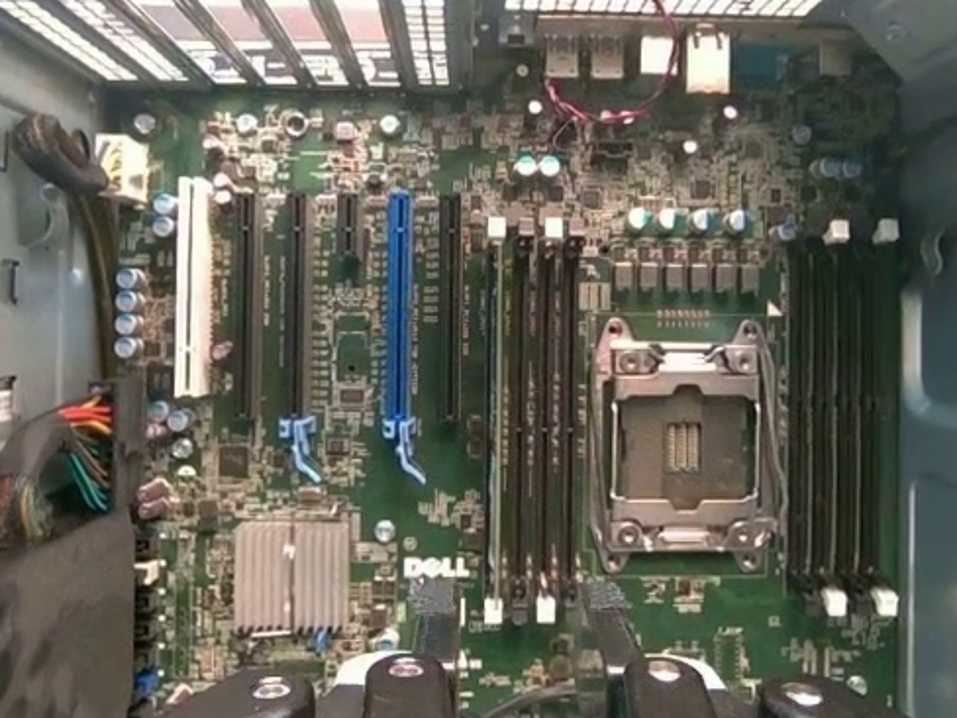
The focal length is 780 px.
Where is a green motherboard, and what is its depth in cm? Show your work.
Pixel: (430, 269)
Edge pixels: (149, 388), (896, 374)
Size in the image = sqrt((896 - 149)^2 + (388 - 374)^2) = 747 px
Actual size: about 30.9 cm
Depth = focal length * actual size / size in the image = 780 * 30.9 / 747 = 32.3 cm
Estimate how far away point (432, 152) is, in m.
0.320
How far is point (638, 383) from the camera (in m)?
0.312
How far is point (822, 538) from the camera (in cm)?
31.7
